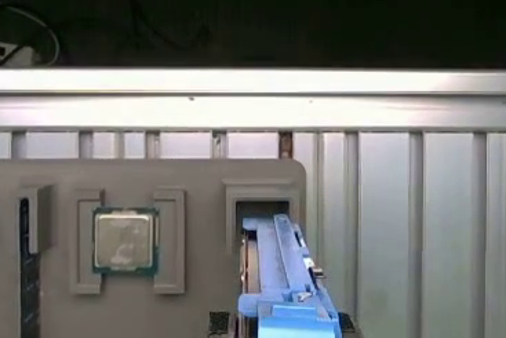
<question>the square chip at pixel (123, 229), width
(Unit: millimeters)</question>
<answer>35 mm.</answer>
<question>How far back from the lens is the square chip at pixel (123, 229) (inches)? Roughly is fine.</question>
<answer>12 in.</answer>
